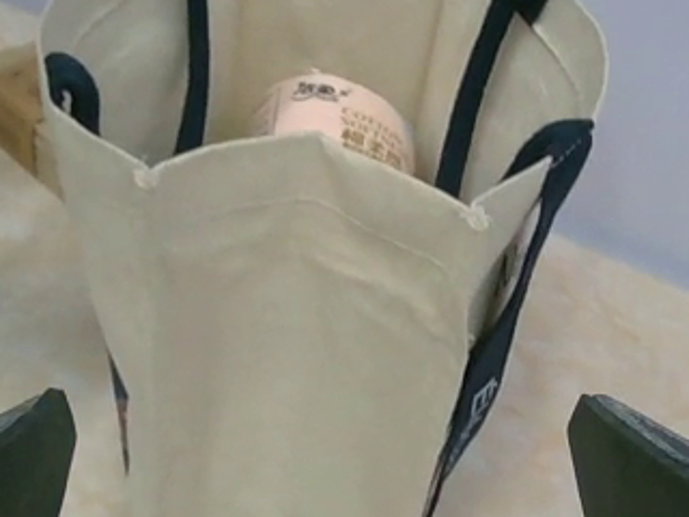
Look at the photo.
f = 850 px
So how far is the point at (349, 479) from the point at (612, 50)?
A) 604 millimetres B) 402 millimetres
B

Looking at this photo, what's the depth of the point at (451, 80)?
A) 503 millimetres B) 1033 millimetres
A

please estimate depth for the point at (237, 453)
A) 158 millimetres B) 369 millimetres C) 242 millimetres
B

Depth comparison between the point at (349, 479) and the point at (207, 319): which is farther?
A) the point at (349, 479) B) the point at (207, 319)
A

Please report the distance between the lens and the point at (623, 287).
A) 1077 millimetres B) 668 millimetres C) 1735 millimetres D) 2795 millimetres
B

Can you tell how far the point at (612, 50) is from the camera?
A) 617 millimetres B) 890 millimetres
A

How far into the scene is the point at (287, 474), counting from the camera?
A) 183 millimetres B) 377 millimetres
B

Compute the norm of the vector from the point at (623, 287) to the point at (287, 474).
A) 190 millimetres B) 389 millimetres
B

